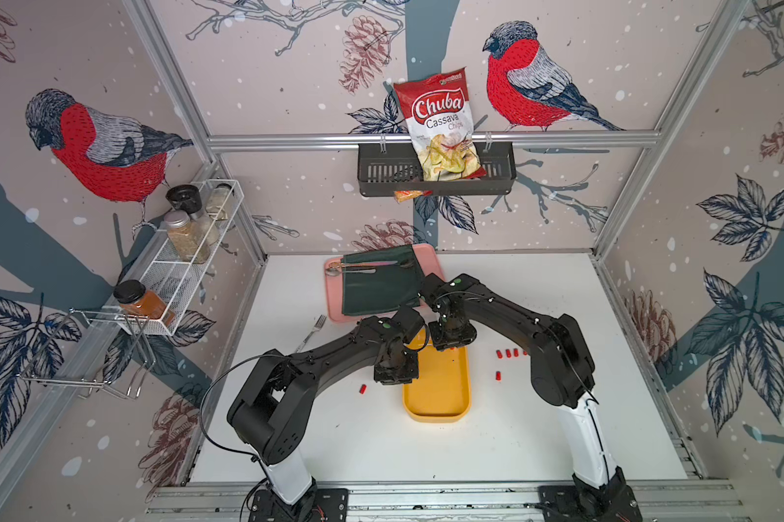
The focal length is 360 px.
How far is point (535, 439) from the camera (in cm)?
84.0
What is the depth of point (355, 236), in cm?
123.8
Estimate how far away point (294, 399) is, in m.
0.460
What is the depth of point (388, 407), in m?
0.890
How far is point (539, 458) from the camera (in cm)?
81.5
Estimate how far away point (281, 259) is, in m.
1.241
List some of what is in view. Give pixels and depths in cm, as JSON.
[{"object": "small silver spoon", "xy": [331, 271], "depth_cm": 116.6}, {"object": "long gold colourful spoon", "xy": [334, 263], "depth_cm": 120.7}, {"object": "fork with white handle", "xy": [319, 324], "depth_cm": 105.2}, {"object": "dark green cloth napkin", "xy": [360, 291], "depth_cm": 112.2}]
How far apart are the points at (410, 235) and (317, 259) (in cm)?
33.1
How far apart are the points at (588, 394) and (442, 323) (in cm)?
32.5
